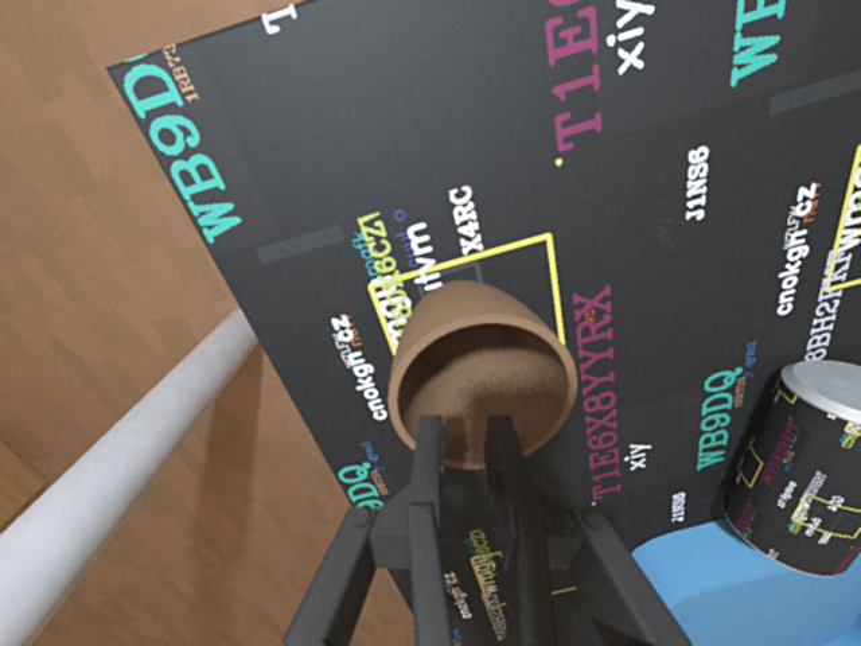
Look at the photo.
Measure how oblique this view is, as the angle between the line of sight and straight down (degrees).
Around 26 deg
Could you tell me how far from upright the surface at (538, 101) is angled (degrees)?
Around 90 deg
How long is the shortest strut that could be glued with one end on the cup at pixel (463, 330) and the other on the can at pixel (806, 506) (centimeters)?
Around 15.4cm
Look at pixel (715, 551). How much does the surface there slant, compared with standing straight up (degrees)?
Around 0 deg
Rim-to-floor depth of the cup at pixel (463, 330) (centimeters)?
Around 6.2cm
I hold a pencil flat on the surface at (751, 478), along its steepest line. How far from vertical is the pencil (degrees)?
Around 12 deg
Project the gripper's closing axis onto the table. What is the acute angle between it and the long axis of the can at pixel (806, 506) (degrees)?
Around 88 deg
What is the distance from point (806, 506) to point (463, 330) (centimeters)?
Around 22.5cm
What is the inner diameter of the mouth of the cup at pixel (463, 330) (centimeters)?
Around 7.0cm
